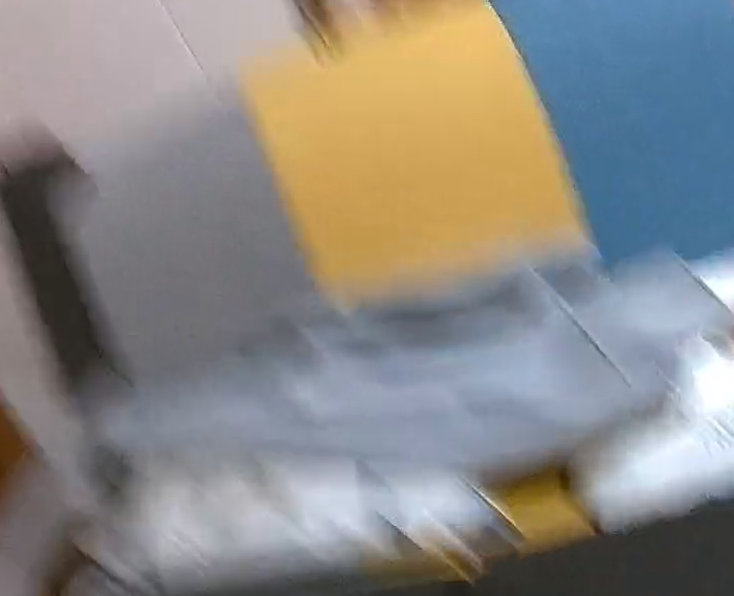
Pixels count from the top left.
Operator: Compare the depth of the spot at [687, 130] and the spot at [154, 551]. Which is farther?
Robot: The spot at [687, 130].
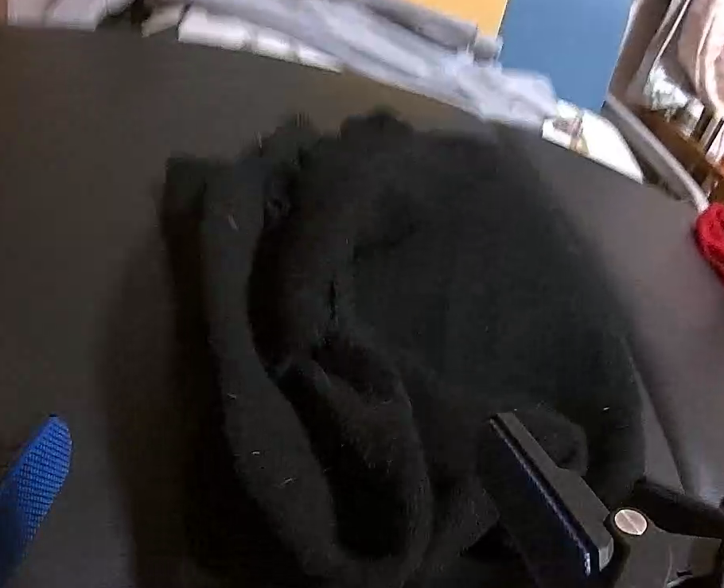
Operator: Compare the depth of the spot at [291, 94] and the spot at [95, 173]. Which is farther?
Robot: The spot at [291, 94].
